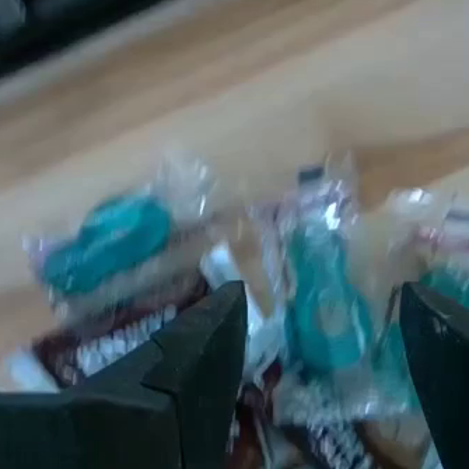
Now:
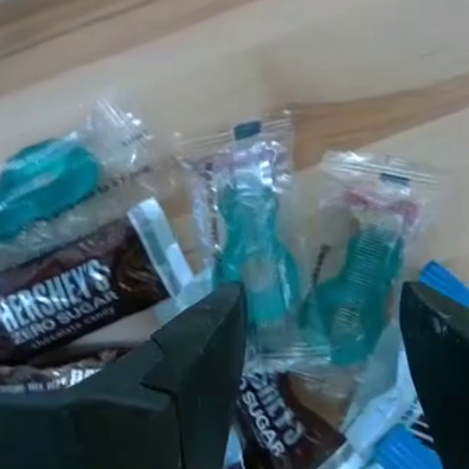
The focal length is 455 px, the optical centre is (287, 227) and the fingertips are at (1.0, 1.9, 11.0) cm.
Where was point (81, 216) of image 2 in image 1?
[156, 265]
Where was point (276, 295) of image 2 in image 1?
[350, 338]
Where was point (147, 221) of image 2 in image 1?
[218, 268]
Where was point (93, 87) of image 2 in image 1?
[163, 141]
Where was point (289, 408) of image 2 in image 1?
[367, 455]
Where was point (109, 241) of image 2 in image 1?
[182, 288]
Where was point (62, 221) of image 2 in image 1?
[138, 271]
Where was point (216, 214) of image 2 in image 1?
[285, 259]
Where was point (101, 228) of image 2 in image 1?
[174, 276]
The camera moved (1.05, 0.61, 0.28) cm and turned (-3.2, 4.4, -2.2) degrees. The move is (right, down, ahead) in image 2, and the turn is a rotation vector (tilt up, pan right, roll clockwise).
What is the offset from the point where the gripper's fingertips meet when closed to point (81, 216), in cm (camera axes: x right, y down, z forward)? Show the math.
In image 1: (156, 265)
Lens distortion: small
Without the rotation = (156, 265) rotated by (3.2, -4.4, 2.2) degrees = (117, 234)
Shift in x = 117 - 81 = 36 px
Pixels from centre = 117 - 287 = -170 px
Depth = (focal length * move right - pixels from centre * move ahead) / shift = (455 * 1.05 - (-170) * 0.28) / 36 = (477.75 - (-47.6)) / 36 = 525.35 / 36 = 14.6 cm
Right of the camera = (x - centre x) * depth / focal length = (81 - 287) * 14.6 / 455 = -6.6 cm
Down from the camera = (y - centre y) * depth / focal length = (216 - 227) * 14.6 / 455 = -0.4 cm
Offset = (right, down, depth) - fingertips = (-6.6, -0.4, 14.6) - (1.0, 1.9, 11.0) = (-7.6, -2.3, 3.6) cm
Between the fingers? no
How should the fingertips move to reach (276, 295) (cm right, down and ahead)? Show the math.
In image 1: (350, 338)
Lens distortion: small
Without the rotation = (350, 338) rotated by (3.2, -4.4, 2.2) degrees = (310, 312)
Shift in x = 310 - 276 = 34 px
Pixels from centre = 310 - 287 = 23 px
Depth = (focal length * move right - pixels from centre * move ahead) / shift = (455 * 1.05 - 23 * 0.28) / 34 = (477.75 - 6.44) / 34 = 471.31 / 34 = 13.9 cm
Right of the camera = (x - centre x) * depth / focal length = (276 - 287) * 13.9 / 455 = -0.3 cm
Down from the camera = (y - centre y) * depth / focal length = (295 - 227) * 13.9 / 455 = 2.1 cm
Offset = (right, down, depth) - fingertips = (-0.3, 2.1, 13.9) - (1.0, 1.9, 11.0) = (-1.3, 0.2, 2.9) cm
Between the fingers? no
